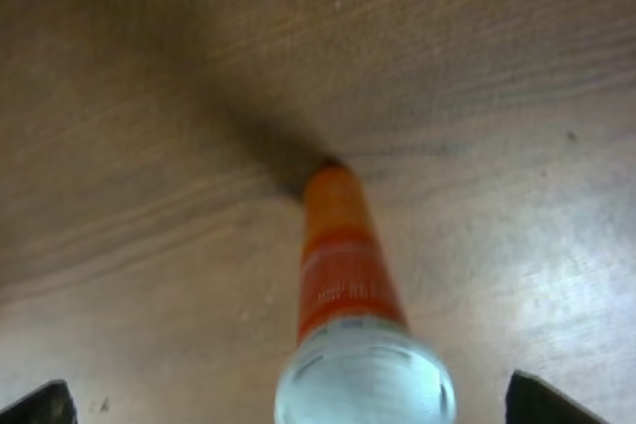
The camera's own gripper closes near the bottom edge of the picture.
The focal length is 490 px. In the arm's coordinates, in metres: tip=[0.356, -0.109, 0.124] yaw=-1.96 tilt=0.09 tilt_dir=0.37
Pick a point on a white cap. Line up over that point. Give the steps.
White cap: pixel (367, 392)
Where the gripper would land: (270, 409)
Offset right in the picture ≈ 0.019 m
Offset up in the picture ≈ 0.007 m
Picture right, in the arm's axes = (cos(yaw), sin(yaw)) = (cos(-1.96), sin(-1.96)) = (-0.379, -0.925)
Picture up, in the arm's axes = (-sin(yaw), cos(yaw)) = (0.925, -0.379)
Move = offset right × picture right + offset up × picture up = 0.019 × (-0.379, -0.925) + 0.007 × (0.925, -0.379) = (-0.001, -0.020) m
Target = tip + move = (0.356, -0.109) + (-0.001, -0.020) = (0.355, -0.129) m
Length of the move = √((-0.001)² + (-0.020)²) = 0.02002 m
Lined up already (within 0.02 m)? 0.02002 ≥ 0.02, so no
